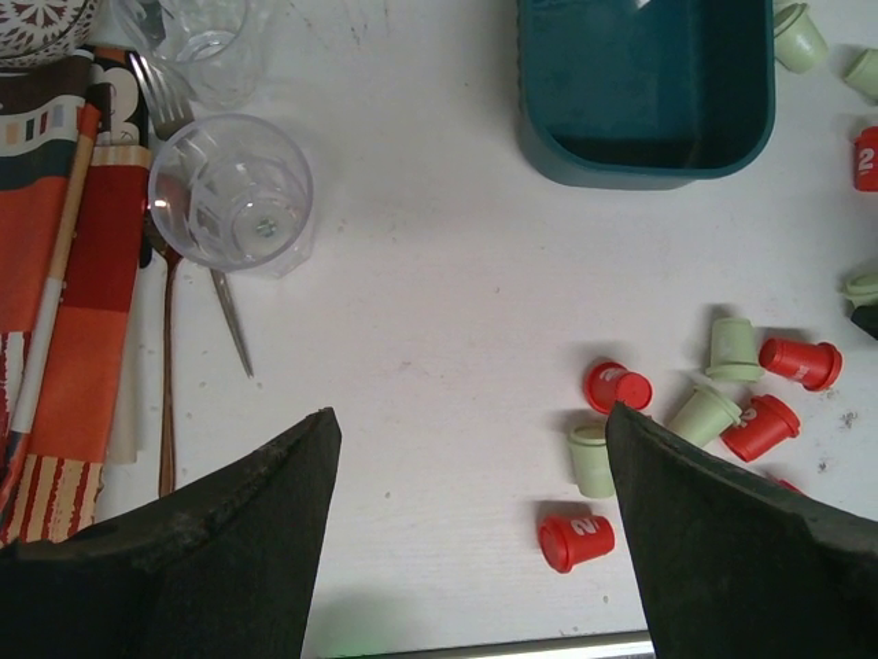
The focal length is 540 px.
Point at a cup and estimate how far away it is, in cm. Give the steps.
Position in the image: (229, 179)
Opposite edges: (148, 184), (312, 201)
Size in the image = √((312 − 148)² + (201 − 184)²) = 165 px
Real size ≈ 10.1 cm
Distance = focal length × real size ÷ size in the image = 540 × 10.1 ÷ 165 = 33.1 cm
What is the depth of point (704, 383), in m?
0.393
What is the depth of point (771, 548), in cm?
7.2
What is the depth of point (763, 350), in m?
0.387
